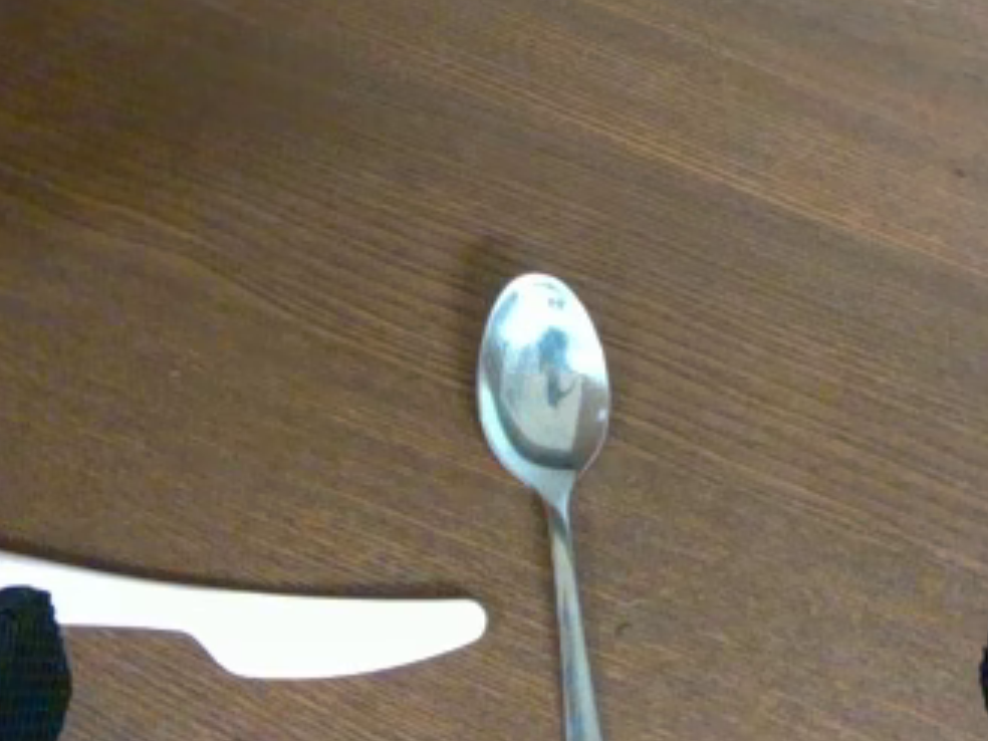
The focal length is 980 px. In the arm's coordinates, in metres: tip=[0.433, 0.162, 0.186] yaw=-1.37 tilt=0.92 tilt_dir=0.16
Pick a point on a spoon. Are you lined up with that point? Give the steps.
Spoon: at (540, 362)
Where the gripper would land if lowered vertically: (487, 731)
Gap right in the picture ≈ 0.013 m
Gap up in the picture ≈ 0.102 m
Picture right, in the arm's axes = (cos(yaw), sin(yaw)) = (cos(-1.37), sin(-1.37)) = (0.199, -0.980)
Picture up, in the arm's axes = (-sin(yaw), cos(yaw)) = (0.980, 0.199)
Move = gap right × picture right + gap up × picture up = 0.013 × (0.199, -0.980) + 0.102 × (0.980, 0.199) = (0.103, 0.008) m
Goal = tip + move = (0.433, 0.162) + (0.103, 0.008) = (0.536, 0.170) m
Length of the move = √(0.103² + 0.008²) = 0.103 m
Lined up (within 0.02 m)? 0.103 ≥ 0.02, so no
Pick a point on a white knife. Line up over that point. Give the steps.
White knife: at (278, 637)
Where the gripper would land if lowered vertically: (487, 731)
Gap right in the picture ≈ -0.060 m
Gap up in the picture ≈ 0.023 m
Picture right, in the arm's axes = (cos(yaw), sin(yaw)) = (cos(-1.37), sin(-1.37)) = (0.199, -0.980)
Picture up, in the arm's axes = (-sin(yaw), cos(yaw)) = (0.980, 0.199)
Move = gap right × picture right + gap up × picture up = -0.060 × (0.199, -0.980) + 0.023 × (0.980, 0.199) = (0.011, 0.063) m
Goal = tip + move = (0.433, 0.162) + (0.011, 0.063) = (0.444, 0.225) m
Length of the move = √(0.011² + 0.063²) = 0.064 m
Lined up before moving (within 0.02 m)? 0.064 ≥ 0.02, so no
